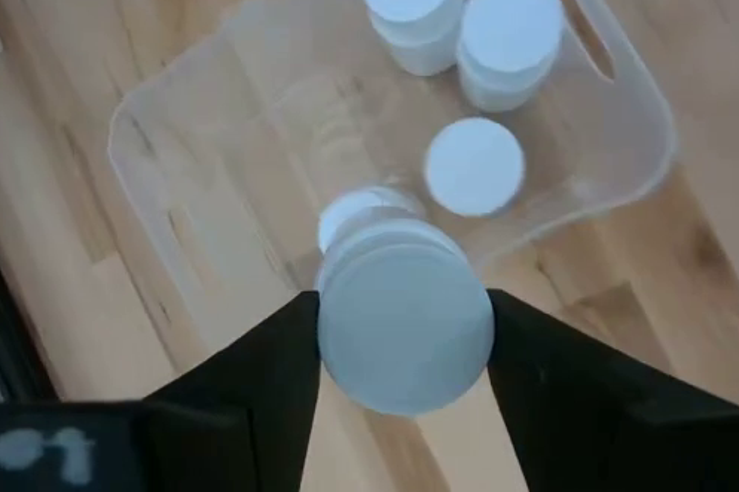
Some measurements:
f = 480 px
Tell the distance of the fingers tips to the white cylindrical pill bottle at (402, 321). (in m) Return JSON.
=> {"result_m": 0.016}
